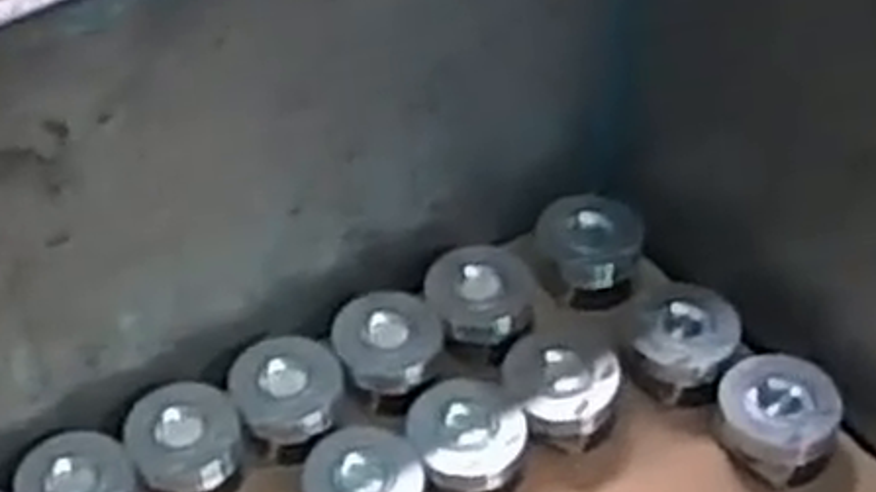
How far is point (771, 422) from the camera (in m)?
0.913
